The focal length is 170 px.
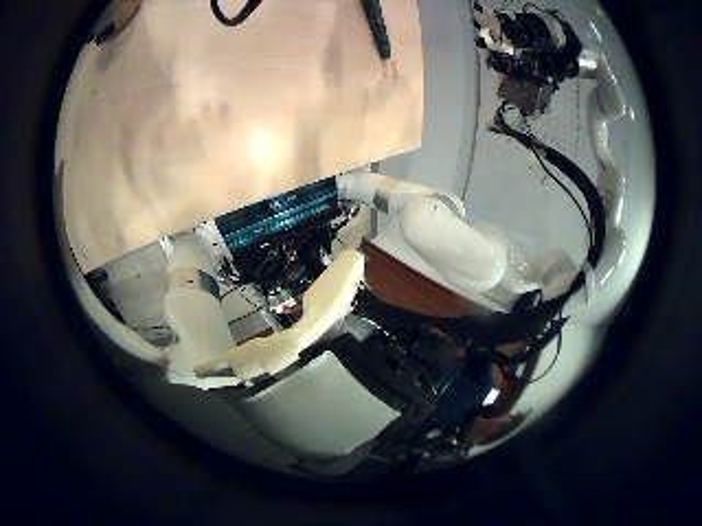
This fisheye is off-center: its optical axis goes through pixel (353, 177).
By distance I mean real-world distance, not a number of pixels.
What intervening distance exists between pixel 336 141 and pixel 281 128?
0.442ft

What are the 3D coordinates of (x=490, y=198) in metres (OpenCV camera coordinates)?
(0.886, 0.134, 0.877)

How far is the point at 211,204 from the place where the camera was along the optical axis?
0.233 meters

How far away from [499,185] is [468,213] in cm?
30.0

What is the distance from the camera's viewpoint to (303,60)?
0.277 m

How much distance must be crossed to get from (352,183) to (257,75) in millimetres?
343

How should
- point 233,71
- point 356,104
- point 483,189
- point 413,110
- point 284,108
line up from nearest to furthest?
1. point 233,71
2. point 284,108
3. point 356,104
4. point 413,110
5. point 483,189

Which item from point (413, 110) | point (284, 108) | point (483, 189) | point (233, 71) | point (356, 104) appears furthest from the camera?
point (483, 189)

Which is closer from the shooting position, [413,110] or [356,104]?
[356,104]

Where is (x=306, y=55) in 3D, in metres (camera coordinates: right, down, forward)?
(-0.095, -0.243, 0.277)

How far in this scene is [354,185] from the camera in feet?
1.511

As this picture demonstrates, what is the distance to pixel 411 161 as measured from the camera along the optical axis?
4.111ft

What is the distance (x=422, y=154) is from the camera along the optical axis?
1.170m

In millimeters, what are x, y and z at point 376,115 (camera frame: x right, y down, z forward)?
(65, -180, 456)

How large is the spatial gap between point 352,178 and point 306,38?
363 mm

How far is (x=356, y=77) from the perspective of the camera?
1.226 feet

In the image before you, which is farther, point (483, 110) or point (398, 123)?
point (483, 110)

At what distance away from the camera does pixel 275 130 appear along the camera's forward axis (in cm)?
28.4

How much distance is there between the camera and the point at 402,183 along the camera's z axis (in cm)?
38.8

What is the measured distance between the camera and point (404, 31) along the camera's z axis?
0.445 m

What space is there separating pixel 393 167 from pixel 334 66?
114.7 centimetres

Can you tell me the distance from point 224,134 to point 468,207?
1306 millimetres

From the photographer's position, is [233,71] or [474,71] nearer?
[233,71]
